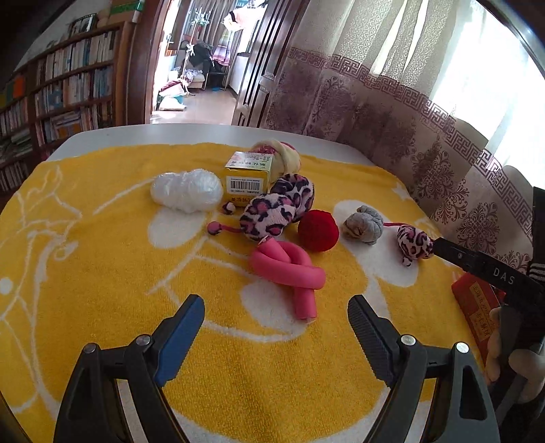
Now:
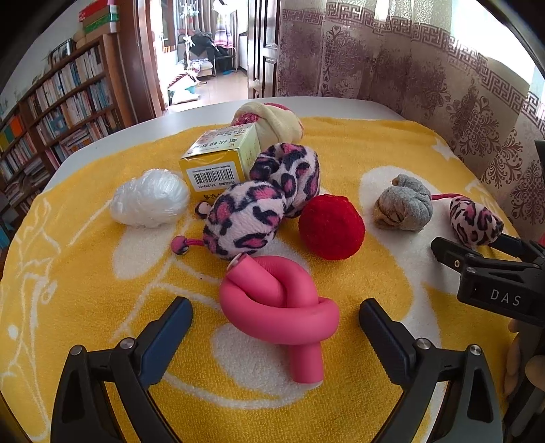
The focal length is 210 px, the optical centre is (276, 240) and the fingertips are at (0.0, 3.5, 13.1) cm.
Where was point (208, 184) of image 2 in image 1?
[239, 190]
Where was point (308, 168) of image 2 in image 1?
[309, 192]
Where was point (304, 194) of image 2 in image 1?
[304, 208]
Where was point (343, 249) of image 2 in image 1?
[327, 242]
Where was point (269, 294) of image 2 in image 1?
[284, 259]
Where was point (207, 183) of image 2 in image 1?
[239, 189]
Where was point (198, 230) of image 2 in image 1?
[229, 219]
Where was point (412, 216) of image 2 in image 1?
[368, 231]
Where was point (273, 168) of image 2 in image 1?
[288, 188]
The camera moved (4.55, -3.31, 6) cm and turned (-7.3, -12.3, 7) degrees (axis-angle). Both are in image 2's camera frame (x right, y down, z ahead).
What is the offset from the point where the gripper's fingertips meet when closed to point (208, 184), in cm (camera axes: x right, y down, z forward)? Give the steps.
Match in image 1: (239, 190)
Lens distortion: small
Without the rotation = (239, 190) rotated by (7.3, 12.3, -7) degrees = (276, 164)
Parallax in x = 276 − 208 = 68 px
Pixels from centre = 276 − 276 = 0 px
Depth = (focal length × move right − pixels from centre × move ahead) / parallax = (210 × 4.55 − 0 × 6) / 68 = (955.5 − 0) / 68 = 955.5 / 68 = 14.1 cm
Right of the camera ≈ -4.9 cm
Down from the camera ≈ -4.0 cm
Offset = (right, down, depth) − fingertips = (-4.9, -4.0, 14.1) − (0.0, 3.5, 13.1) = (-4.9, -7.5, 1.0) cm
Is that point where the fingertips would close? no
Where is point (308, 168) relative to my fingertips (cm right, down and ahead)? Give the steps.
Match in image 1: (309, 192)
Lens distortion: small
Without the rotation = (309, 192) rotated by (7.3, 12.3, -7) degrees = (351, 152)
Parallax in x = 351 − 308 = 43 px
Pixels from centre = 351 − 276 = 75 px
Depth = (focal length × move right − pixels from centre × move ahead) / parallax = (210 × 4.55 − 75 × 6) / 43 = (955.5 − 450) / 43 = 505.5 / 43 = 11.8 cm
Right of the camera ≈ 1.9 cm
Down from the camera ≈ -4.2 cm
Offset = (right, down, depth) − fingertips = (1.9, -4.2, 11.8) − (0.0, 3.5, 13.1) = (1.9, -7.7, -1.3) cm
Is that point where the fingertips would close? no
